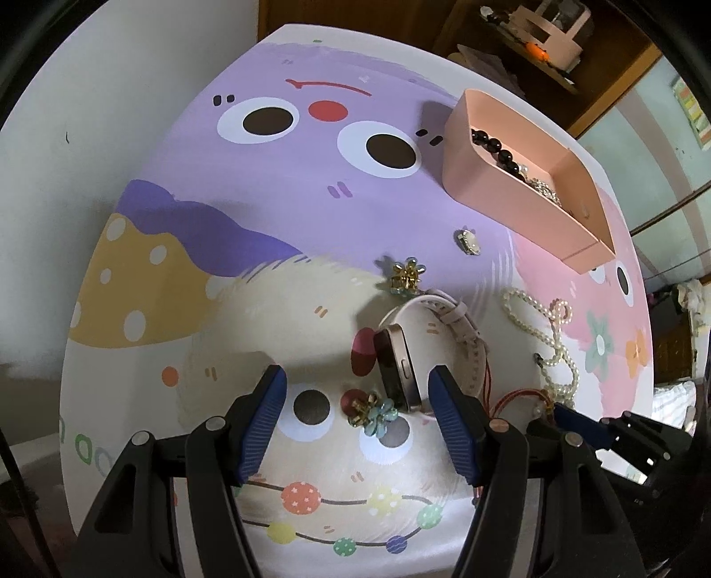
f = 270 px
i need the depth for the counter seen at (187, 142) 15.5 centimeters
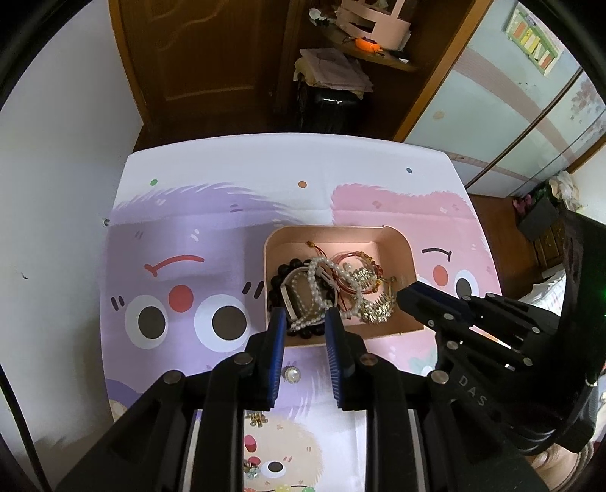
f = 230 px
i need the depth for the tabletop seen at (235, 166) 32.0 centimeters
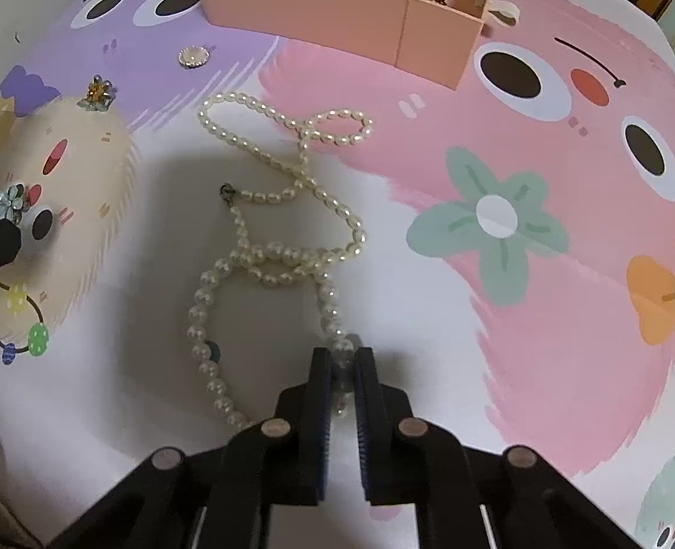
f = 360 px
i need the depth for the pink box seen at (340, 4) 14.0 centimeters
